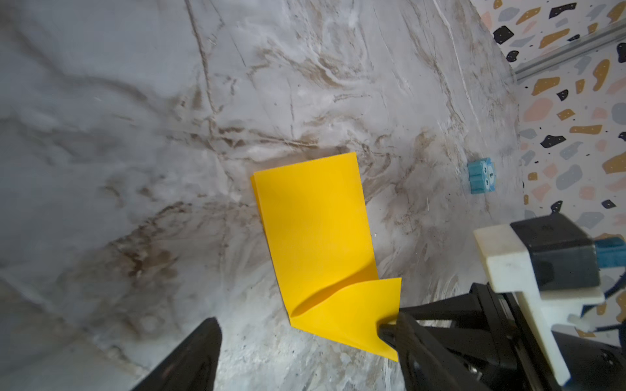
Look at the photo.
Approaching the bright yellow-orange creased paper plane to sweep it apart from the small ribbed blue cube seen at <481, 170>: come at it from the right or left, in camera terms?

right

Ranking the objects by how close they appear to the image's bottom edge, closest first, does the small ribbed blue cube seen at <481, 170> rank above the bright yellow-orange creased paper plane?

no

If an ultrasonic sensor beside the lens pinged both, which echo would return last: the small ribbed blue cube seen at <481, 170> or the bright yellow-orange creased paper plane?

the small ribbed blue cube

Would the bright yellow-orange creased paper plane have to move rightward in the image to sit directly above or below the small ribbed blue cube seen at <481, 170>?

yes

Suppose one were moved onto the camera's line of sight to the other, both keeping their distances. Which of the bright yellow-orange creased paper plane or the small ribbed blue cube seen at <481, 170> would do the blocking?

the bright yellow-orange creased paper plane

